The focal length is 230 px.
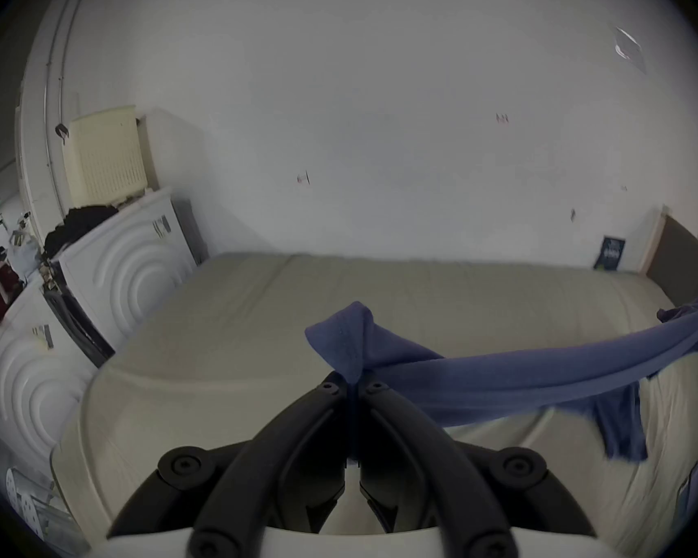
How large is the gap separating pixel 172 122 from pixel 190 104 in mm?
150

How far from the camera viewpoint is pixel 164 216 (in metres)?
0.754

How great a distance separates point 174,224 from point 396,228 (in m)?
0.931

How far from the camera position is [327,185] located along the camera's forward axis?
0.740m

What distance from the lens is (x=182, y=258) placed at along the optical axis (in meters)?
0.878

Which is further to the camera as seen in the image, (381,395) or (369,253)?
(369,253)

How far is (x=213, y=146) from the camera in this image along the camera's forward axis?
2.387 feet

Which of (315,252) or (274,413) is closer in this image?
(274,413)

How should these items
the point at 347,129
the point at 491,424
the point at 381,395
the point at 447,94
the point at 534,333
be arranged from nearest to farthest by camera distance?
the point at 381,395 < the point at 491,424 < the point at 534,333 < the point at 447,94 < the point at 347,129

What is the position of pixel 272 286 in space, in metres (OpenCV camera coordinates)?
(-0.225, 0.022, 0.658)

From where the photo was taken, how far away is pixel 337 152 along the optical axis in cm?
66.4

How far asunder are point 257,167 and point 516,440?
3.383 ft

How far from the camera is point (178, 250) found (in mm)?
850

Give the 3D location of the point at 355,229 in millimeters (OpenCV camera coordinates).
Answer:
(22, -177, 812)

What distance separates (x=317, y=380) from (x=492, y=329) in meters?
0.377

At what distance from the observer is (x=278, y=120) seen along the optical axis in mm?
632

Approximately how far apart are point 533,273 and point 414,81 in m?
0.677

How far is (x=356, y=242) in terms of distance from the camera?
84.2cm

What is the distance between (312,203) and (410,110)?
45.6cm

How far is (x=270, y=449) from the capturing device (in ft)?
0.171

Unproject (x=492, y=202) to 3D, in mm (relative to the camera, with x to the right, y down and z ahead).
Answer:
(464, -245, 630)

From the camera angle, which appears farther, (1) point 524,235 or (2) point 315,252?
(2) point 315,252

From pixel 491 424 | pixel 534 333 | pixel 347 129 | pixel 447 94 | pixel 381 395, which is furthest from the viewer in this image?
pixel 347 129
